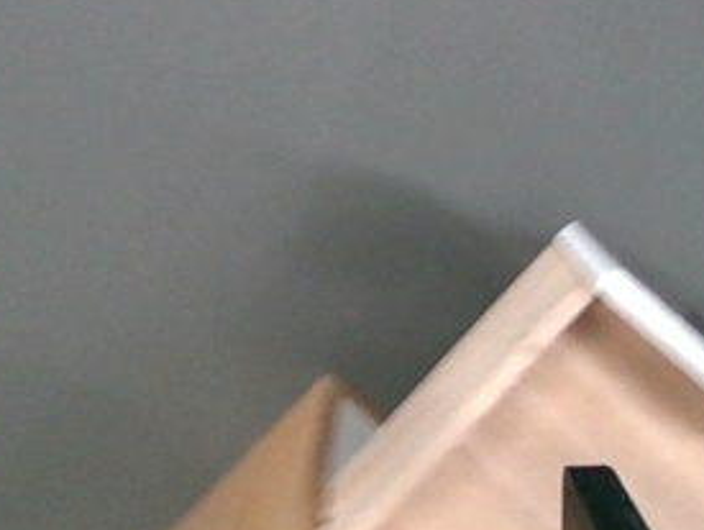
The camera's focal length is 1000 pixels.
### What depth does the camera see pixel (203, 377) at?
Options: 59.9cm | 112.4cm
59.9cm

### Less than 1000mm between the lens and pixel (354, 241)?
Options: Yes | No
Yes

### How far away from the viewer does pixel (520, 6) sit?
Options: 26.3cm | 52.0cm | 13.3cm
52.0cm

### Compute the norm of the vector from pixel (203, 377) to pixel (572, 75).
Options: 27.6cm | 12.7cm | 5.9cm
27.6cm

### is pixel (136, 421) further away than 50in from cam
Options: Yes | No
No

